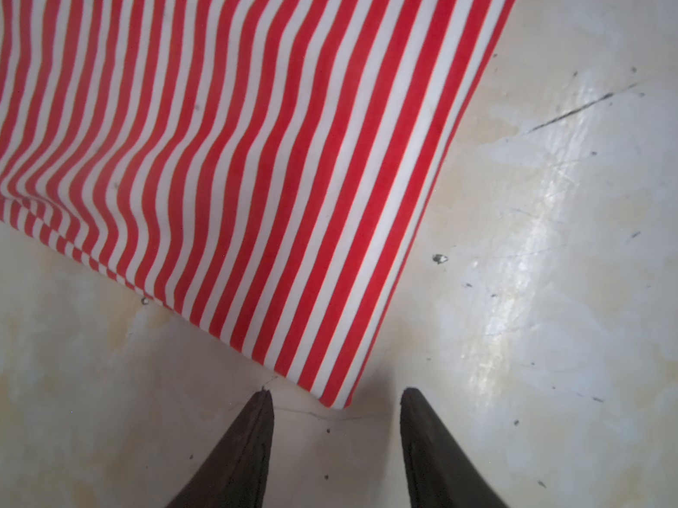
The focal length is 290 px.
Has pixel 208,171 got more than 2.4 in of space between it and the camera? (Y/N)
Y
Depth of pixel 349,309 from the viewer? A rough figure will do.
4 in
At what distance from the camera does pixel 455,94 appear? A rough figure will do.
4 in
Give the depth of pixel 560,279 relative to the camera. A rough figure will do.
4 in
